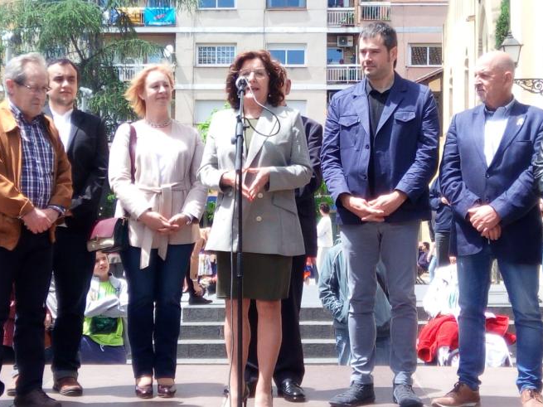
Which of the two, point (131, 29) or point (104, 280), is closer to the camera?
point (104, 280)

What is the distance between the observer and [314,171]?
259 inches

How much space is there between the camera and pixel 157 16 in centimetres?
4795

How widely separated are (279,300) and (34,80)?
2013 millimetres

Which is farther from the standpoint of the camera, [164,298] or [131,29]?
[131,29]

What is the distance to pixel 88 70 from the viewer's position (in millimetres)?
28822

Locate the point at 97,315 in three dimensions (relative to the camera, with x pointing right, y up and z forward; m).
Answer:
(-1.62, -1.04, 8.93)

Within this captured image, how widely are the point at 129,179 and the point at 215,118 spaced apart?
2.54 feet

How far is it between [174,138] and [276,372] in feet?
5.58

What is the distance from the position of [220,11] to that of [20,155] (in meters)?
43.4

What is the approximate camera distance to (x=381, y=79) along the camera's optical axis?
6129 millimetres

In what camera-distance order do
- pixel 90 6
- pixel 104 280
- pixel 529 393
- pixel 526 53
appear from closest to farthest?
pixel 529 393, pixel 104 280, pixel 526 53, pixel 90 6

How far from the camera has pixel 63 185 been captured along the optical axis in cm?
605

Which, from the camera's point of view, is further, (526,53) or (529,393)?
(526,53)

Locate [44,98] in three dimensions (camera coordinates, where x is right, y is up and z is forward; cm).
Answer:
(-142, 66, 599)

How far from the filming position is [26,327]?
5836mm

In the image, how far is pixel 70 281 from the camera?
20.7 ft

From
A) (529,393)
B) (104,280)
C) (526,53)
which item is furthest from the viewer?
(526,53)

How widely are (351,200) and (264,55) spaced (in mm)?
1056

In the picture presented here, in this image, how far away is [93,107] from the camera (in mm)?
28778

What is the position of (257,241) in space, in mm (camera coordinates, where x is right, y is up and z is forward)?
(-82, -222, 5605)

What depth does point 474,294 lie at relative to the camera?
19.8ft

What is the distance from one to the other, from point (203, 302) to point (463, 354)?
22.4 feet
